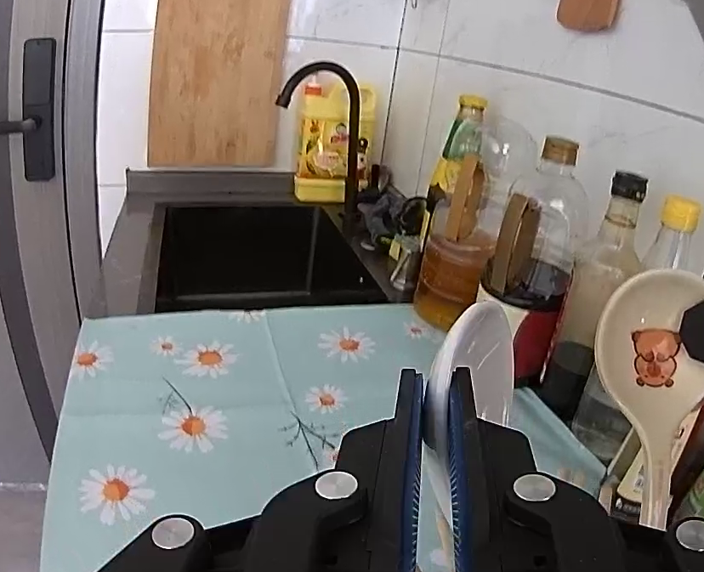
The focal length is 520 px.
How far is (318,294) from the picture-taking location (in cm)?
106.2

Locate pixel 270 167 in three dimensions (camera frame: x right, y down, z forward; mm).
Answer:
(-166, -234, 1026)

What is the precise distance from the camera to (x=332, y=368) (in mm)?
541

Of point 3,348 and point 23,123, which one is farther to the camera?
point 3,348

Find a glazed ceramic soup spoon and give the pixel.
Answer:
[479, 358]

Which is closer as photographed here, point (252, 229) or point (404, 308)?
point (404, 308)

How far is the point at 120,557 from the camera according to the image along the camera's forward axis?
0.216 ft

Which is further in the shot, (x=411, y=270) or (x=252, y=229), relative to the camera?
(x=252, y=229)

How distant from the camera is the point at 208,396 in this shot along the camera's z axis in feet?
1.565

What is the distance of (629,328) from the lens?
5.32 inches

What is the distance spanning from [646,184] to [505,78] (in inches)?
11.60

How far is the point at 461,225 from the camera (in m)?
0.577

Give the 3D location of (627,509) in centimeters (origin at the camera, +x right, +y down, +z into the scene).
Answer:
(20.5, 17.9, 34.0)

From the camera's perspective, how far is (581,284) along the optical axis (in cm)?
44.1

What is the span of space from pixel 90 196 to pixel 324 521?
106.1 cm

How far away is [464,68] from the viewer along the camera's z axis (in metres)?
0.752

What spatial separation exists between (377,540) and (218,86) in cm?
97.1

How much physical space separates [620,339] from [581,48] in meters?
0.493
